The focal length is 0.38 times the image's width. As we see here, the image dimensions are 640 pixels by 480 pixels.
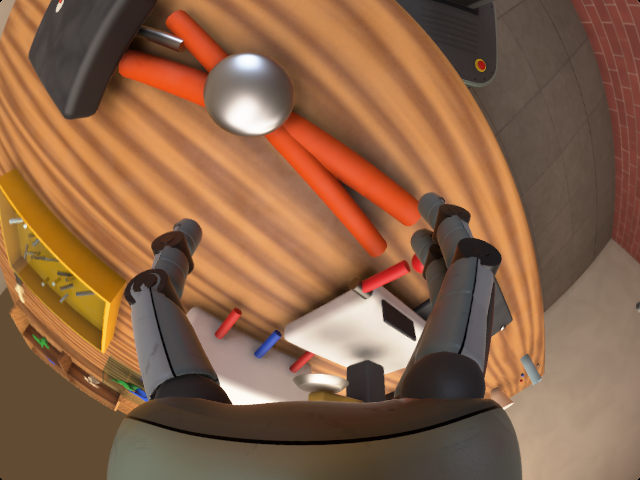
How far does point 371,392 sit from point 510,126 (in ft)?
4.285

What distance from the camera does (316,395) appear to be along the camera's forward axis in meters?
0.261

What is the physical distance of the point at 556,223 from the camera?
45.61 inches

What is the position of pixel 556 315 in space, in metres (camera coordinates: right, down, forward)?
(2.604, 0.831, 1.629)

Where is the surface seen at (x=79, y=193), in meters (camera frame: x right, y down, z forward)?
(-0.390, -0.075, 0.244)

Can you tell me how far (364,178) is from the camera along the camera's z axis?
233mm

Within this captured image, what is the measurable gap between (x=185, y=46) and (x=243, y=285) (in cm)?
32.5

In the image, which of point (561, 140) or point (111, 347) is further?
point (561, 140)

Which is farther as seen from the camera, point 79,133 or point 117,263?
point 117,263

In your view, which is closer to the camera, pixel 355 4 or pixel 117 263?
pixel 355 4

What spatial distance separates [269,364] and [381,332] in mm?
210

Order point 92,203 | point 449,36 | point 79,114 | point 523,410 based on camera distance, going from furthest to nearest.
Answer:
point 523,410
point 449,36
point 92,203
point 79,114

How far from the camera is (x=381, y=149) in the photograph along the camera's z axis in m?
0.249

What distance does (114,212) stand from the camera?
0.269m

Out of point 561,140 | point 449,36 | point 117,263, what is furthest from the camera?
point 561,140

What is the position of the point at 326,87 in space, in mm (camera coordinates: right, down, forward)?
(7, -156, 211)

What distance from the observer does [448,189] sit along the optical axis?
0.275 m

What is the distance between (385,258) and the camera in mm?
329

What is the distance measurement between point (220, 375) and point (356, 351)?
0.227 m

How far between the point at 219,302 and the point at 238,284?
0.060m

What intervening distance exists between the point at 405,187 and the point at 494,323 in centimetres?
42.5

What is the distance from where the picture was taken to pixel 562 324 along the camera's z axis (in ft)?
4.967

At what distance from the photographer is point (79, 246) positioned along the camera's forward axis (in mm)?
285
